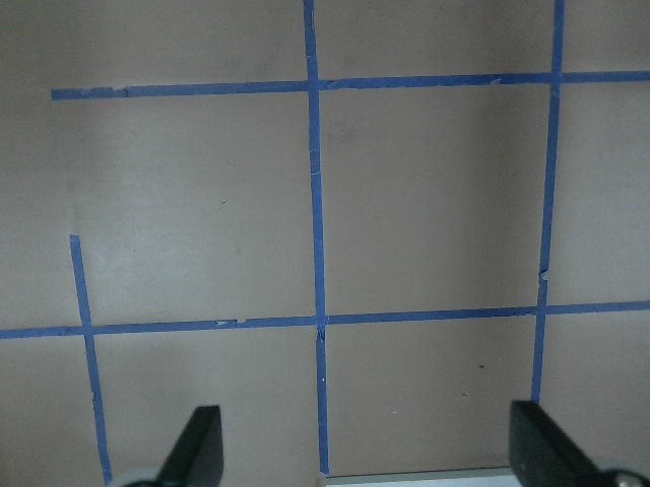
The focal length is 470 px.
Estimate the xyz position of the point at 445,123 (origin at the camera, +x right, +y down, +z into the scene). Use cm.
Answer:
(11.7, -11.9, 46.8)

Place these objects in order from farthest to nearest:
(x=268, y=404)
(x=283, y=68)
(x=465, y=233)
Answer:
(x=268, y=404)
(x=465, y=233)
(x=283, y=68)

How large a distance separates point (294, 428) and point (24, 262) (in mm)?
334

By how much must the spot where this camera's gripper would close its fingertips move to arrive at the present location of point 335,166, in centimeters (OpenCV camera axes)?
(-0.3, -13.4, 31.2)

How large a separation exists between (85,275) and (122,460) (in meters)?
0.22

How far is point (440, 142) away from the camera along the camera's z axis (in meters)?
0.47

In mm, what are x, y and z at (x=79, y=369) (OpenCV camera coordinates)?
(-266, 136, 507)

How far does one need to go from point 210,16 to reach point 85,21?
0.381 ft

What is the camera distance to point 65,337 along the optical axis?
0.50 meters

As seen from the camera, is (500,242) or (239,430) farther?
(239,430)

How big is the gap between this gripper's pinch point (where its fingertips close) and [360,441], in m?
0.41

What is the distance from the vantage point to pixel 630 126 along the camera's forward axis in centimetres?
47.4

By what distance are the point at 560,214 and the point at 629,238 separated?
8.2 cm

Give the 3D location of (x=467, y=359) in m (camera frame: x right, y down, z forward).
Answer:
(0.155, 0.128, 0.520)

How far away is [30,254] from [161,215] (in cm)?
14.1

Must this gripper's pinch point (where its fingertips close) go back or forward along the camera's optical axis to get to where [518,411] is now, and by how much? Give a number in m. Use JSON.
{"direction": "back", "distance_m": 0.022}

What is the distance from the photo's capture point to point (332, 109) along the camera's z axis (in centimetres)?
46.1

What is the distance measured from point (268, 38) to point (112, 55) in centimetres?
14.8

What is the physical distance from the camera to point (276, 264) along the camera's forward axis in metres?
0.49

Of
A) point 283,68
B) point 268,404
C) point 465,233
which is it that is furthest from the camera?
point 268,404

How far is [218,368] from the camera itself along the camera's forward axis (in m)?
0.51

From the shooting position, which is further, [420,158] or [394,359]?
[394,359]

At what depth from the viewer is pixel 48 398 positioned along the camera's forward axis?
20.17 inches

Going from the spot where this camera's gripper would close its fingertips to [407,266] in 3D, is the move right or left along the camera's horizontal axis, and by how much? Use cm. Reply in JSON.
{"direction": "right", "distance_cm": 7.3}

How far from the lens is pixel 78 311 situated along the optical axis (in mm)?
494

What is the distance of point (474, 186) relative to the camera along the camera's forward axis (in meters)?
0.48
